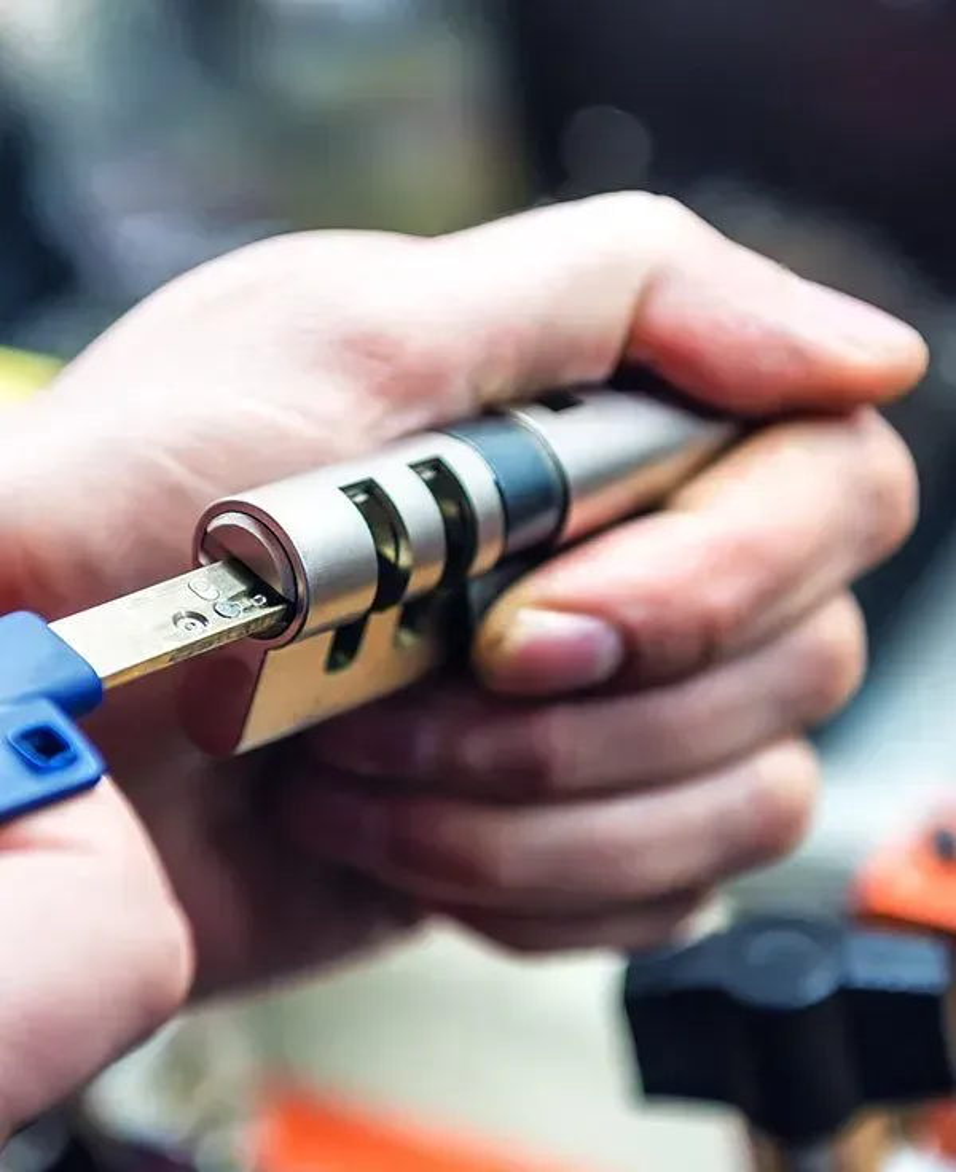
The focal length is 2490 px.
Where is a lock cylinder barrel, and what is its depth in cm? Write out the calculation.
Position in the image: (453, 500)
Edges: (199, 562), (725, 424)
Apparent size = √((725 - 199)² + (562 - 424)²) = 544 px
True size ≈ 6.4 cm
Distance from the camera = focal length · true size / apparent size = 2490 · 6.4 / 544 = 29.3 cm
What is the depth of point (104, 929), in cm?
24.1
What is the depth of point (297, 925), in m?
0.390
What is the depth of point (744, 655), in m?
0.362
